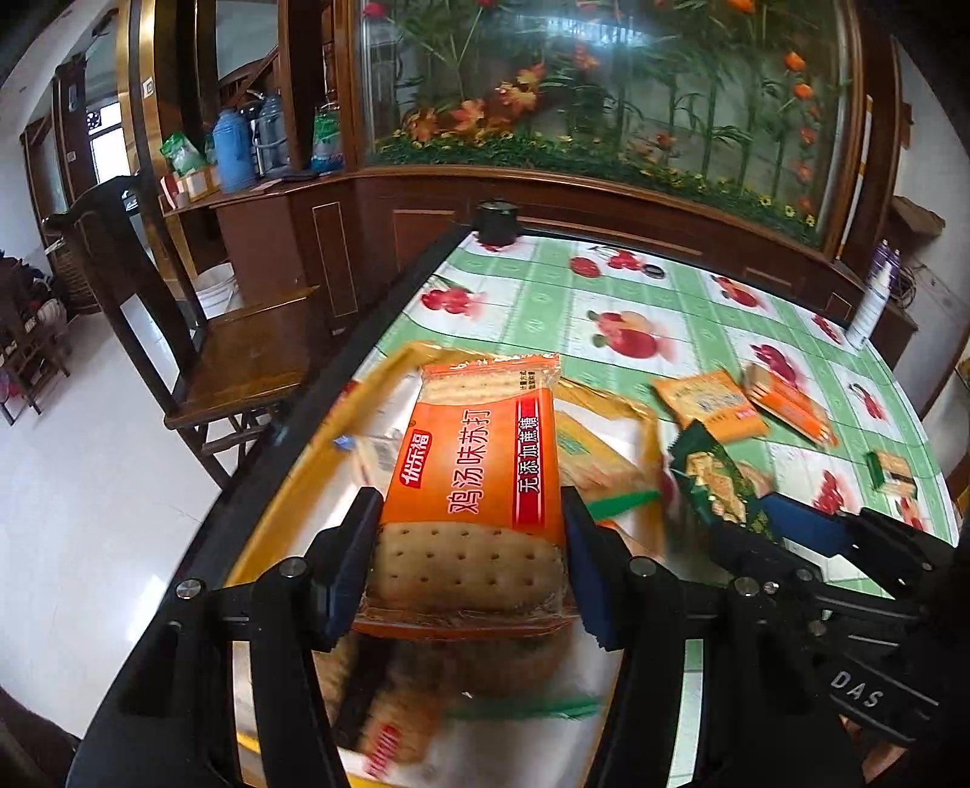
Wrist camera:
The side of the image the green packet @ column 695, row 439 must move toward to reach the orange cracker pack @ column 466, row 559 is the left.
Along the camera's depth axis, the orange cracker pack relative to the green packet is closer.
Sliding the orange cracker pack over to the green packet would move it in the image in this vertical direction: up.
